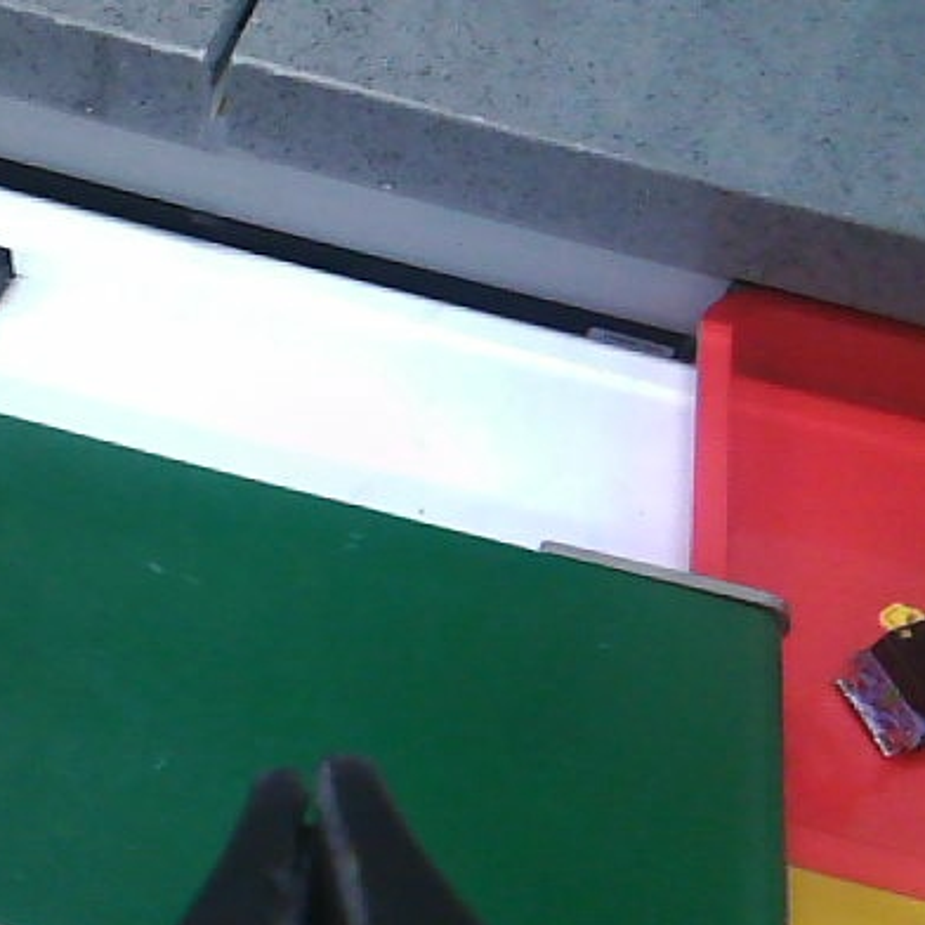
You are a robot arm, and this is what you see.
| the red tray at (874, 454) left-right offset relative to the gripper | 0.23 metres to the right |
